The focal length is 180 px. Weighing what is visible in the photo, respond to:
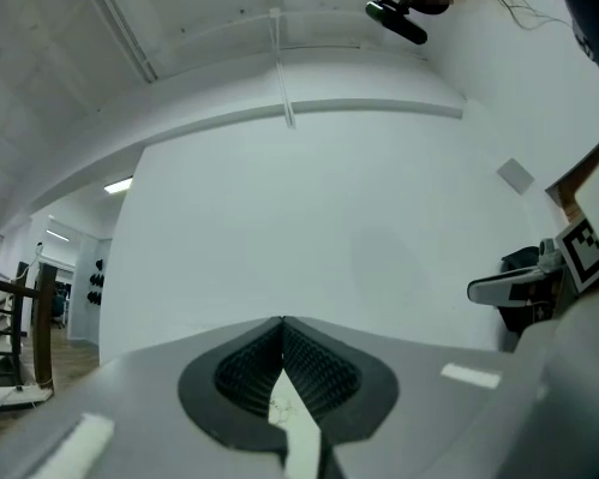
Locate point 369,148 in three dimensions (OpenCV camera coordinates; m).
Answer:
(0.355, -0.453, 0.824)

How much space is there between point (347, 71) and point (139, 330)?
6.645ft

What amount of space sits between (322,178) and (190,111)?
110.6 cm

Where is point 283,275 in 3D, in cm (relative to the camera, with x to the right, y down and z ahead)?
(-5.5, 12.9, 63.5)

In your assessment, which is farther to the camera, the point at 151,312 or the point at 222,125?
the point at 222,125

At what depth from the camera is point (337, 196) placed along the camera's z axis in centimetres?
73.4

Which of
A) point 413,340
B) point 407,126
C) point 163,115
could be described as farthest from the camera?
point 163,115

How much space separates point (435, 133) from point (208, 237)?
4.499 ft

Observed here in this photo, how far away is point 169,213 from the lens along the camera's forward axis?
2.444 ft

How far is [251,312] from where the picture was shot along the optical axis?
594 millimetres

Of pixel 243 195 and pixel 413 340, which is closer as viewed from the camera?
pixel 413 340

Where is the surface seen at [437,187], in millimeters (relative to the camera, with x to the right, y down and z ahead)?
(660, -237, 738)

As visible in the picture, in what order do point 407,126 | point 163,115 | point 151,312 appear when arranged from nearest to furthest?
point 151,312, point 407,126, point 163,115

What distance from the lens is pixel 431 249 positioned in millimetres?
644

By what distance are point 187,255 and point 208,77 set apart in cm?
167.0

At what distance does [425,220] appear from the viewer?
26.98 inches

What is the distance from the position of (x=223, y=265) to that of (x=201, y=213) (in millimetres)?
280

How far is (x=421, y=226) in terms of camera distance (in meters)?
0.678

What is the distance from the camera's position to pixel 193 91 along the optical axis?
110.1 cm

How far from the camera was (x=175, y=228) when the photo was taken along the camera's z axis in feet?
2.348

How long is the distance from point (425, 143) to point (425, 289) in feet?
2.610

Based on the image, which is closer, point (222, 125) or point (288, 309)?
point (288, 309)

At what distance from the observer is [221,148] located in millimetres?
869
